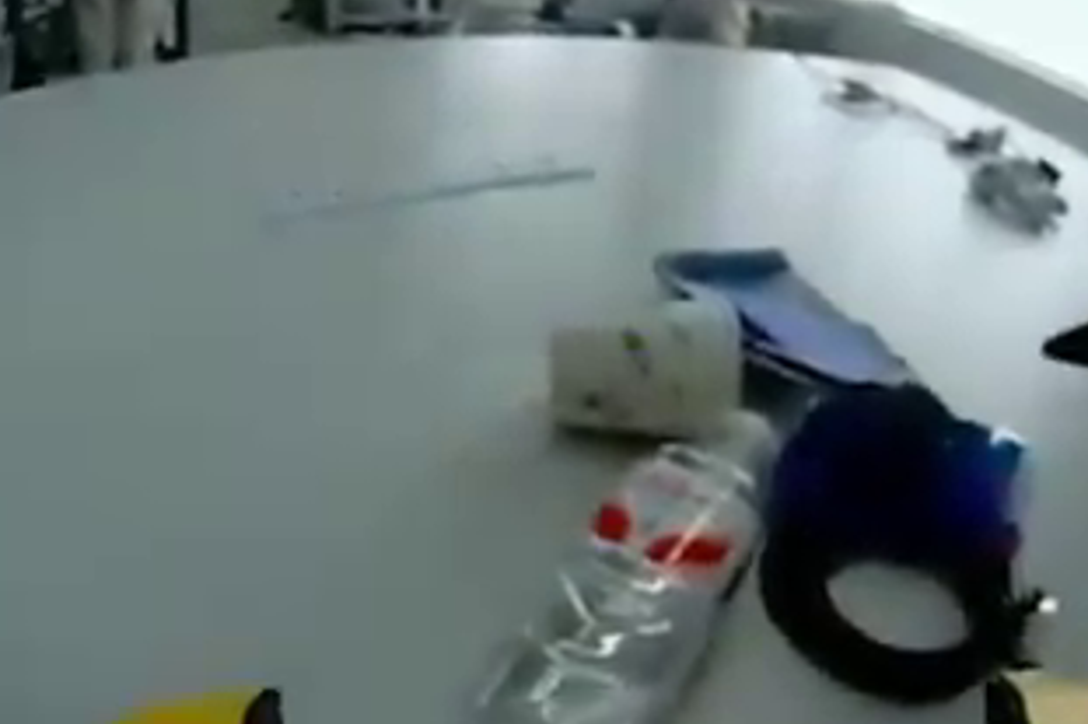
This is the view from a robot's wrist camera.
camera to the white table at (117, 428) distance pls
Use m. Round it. About 0.29 m.
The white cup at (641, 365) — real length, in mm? 82 mm end to end.
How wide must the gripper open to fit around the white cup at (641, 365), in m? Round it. Around 0.06 m, I'd say.
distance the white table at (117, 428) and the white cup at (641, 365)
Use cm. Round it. Roughly 25 cm in a straight line.
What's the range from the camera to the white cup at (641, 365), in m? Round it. Approximately 0.32 m.
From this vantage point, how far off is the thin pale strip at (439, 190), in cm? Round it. Its depth is about 56 cm.
